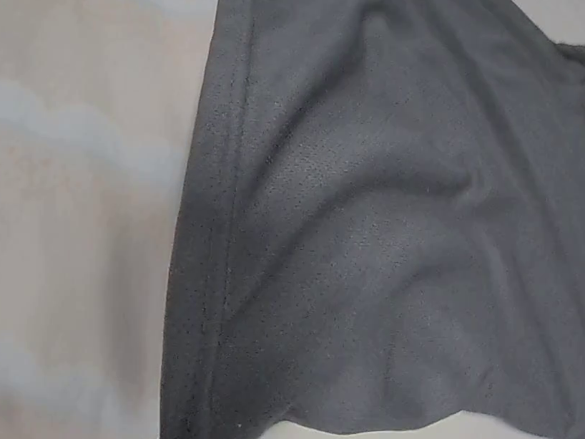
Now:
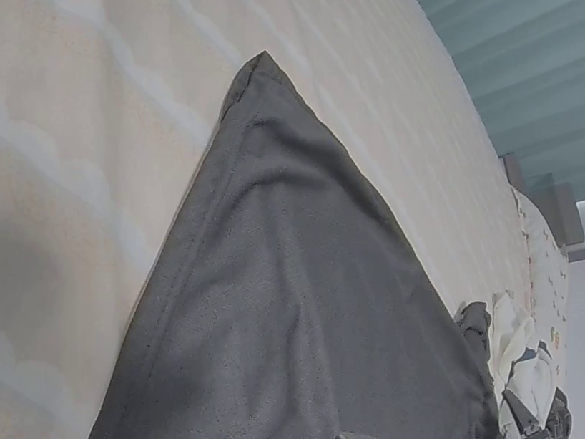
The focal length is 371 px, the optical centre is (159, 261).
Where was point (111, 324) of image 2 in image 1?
out of view
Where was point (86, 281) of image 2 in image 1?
out of view
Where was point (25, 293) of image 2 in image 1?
out of view
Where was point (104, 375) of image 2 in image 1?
out of view
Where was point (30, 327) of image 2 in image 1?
out of view
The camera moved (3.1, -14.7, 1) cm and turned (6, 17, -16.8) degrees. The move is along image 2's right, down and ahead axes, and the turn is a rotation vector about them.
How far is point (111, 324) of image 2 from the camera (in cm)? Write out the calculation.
Match in image 1: out of view, so can't triangulate
Depth ≈ 15.0 cm
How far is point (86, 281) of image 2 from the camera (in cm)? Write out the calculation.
Match in image 1: out of view, so can't triangulate
Depth ≈ 14.8 cm
